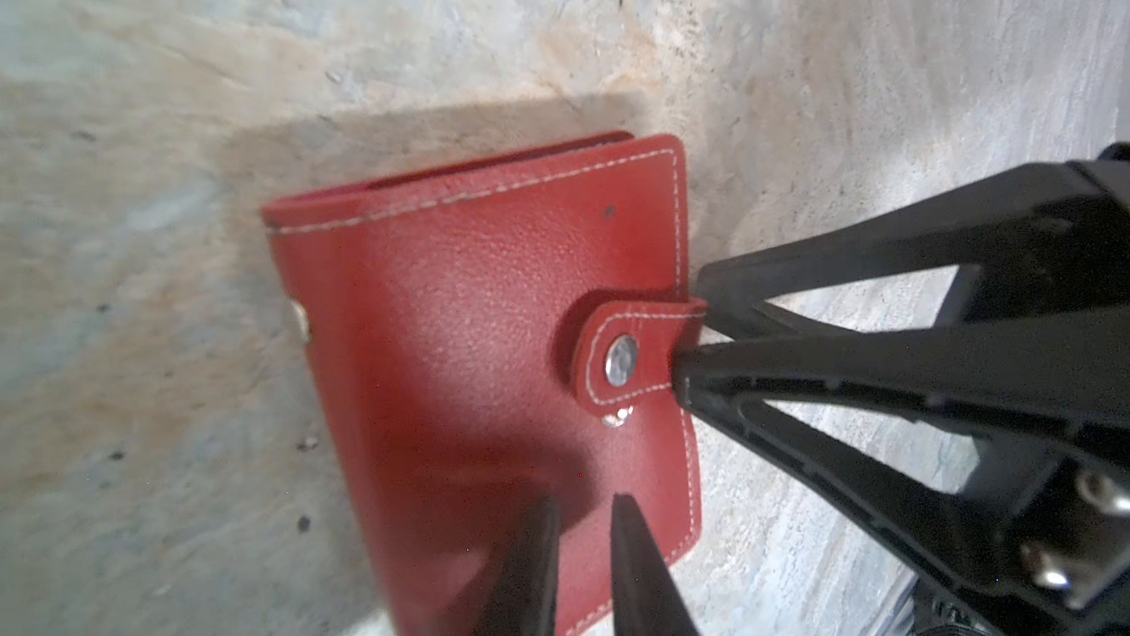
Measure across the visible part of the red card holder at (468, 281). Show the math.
Actual size ≈ 7.3 cm
Edge pixels: (332, 435), (669, 369)
Size in the image = sqrt((669 - 332)^2 + (435 - 369)^2) = 343 px
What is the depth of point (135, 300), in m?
0.06
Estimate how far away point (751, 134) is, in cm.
12.9
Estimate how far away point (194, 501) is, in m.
0.07
